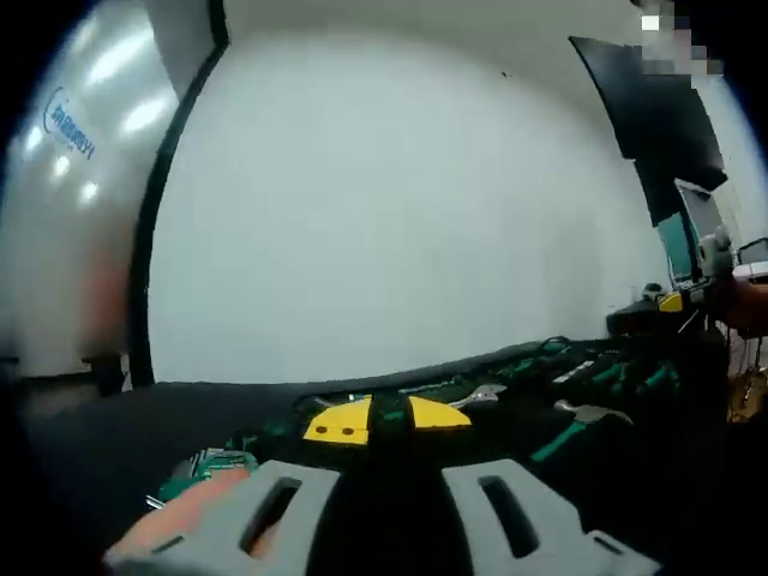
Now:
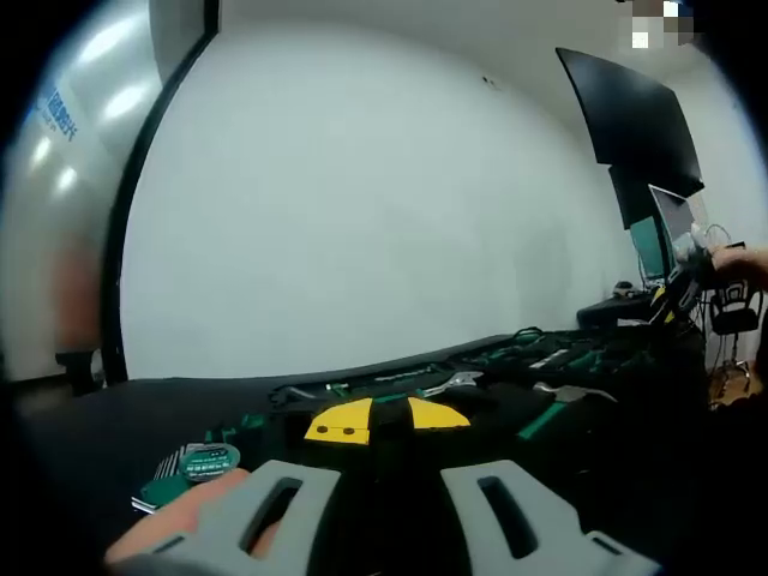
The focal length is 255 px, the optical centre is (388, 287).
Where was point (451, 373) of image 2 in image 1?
[475, 386]
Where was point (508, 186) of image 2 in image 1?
[534, 188]
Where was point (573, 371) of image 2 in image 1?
[595, 387]
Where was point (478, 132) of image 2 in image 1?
[501, 133]
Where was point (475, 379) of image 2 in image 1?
[498, 394]
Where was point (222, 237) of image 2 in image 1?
[248, 247]
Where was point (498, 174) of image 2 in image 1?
[524, 176]
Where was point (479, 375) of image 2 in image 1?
[502, 389]
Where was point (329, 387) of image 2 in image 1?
[352, 397]
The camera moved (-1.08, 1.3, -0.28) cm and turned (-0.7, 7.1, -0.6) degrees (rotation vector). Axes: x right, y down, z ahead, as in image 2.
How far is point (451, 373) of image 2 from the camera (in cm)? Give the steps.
Same point in image 1: (475, 386)
Lens distortion: too large to triangulate
Depth by eye ~ 33.5 cm
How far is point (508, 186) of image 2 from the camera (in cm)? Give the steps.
Same point in image 1: (534, 188)
Lens distortion: too large to triangulate
Depth by eye ~ 102.4 cm
